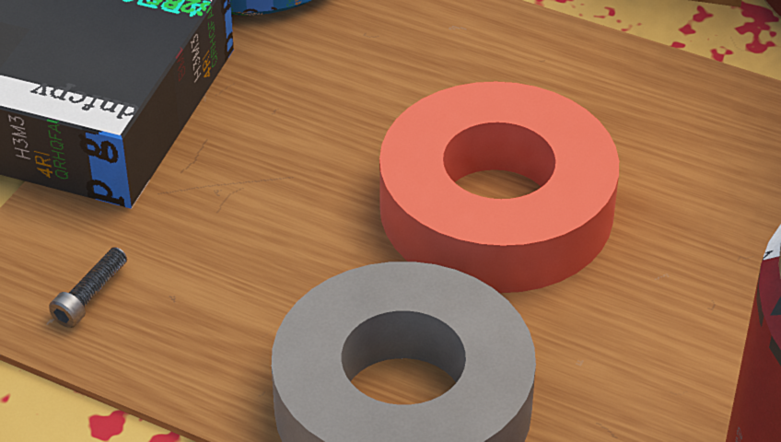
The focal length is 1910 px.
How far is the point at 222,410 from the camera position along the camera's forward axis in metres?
0.50

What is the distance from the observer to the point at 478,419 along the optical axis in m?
0.48

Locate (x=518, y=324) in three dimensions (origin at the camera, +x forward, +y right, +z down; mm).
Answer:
(498, 33, 27)

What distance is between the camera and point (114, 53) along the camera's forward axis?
1.840 ft

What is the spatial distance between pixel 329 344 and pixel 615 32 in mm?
175

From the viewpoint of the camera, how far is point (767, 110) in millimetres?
587

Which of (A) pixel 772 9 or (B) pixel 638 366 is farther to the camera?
(A) pixel 772 9

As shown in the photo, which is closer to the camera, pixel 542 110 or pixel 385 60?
pixel 542 110

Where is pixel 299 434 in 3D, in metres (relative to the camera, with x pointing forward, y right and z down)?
(0.479, -0.023, 0.053)

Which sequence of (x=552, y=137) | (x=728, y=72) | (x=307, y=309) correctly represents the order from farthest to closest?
(x=728, y=72), (x=552, y=137), (x=307, y=309)

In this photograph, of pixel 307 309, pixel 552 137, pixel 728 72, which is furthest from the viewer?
pixel 728 72

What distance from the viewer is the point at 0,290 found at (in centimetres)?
53.3

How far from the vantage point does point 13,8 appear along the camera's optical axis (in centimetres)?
57.6

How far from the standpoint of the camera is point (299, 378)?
485 millimetres

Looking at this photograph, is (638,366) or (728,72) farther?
(728,72)

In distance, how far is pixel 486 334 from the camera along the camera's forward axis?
496mm

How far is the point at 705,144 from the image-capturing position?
576 millimetres

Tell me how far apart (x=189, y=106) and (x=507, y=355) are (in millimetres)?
145

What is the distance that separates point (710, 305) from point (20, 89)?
0.672 feet

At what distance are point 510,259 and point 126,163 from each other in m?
0.11

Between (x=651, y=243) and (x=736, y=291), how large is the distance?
1.13 inches

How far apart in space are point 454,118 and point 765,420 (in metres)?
0.17

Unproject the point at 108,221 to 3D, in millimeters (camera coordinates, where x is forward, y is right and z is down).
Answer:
(552, -81, 0)
